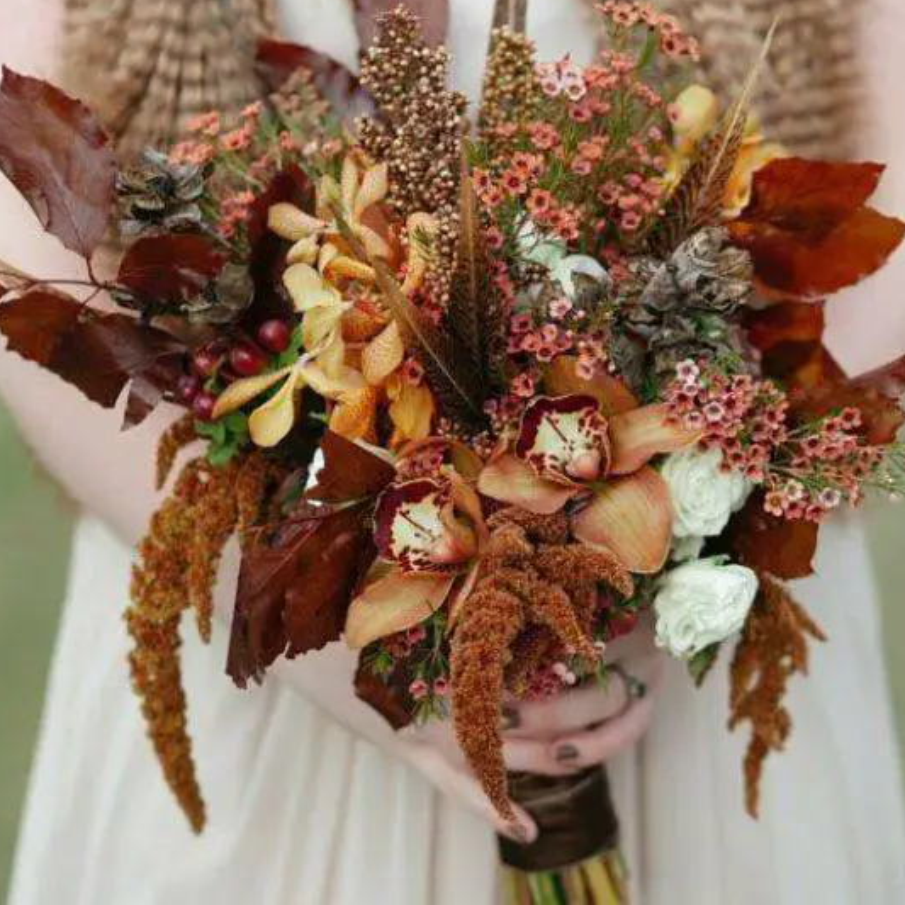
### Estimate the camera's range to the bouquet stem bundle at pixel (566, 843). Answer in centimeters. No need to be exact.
102 cm

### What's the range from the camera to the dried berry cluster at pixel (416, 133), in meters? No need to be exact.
0.86 m

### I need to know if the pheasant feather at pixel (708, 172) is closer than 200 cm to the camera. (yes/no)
yes

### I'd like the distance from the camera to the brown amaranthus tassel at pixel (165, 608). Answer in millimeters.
903 mm

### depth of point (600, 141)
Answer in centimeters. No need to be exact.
87 cm

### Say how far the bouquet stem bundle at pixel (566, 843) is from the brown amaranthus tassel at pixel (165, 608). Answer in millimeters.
242 mm

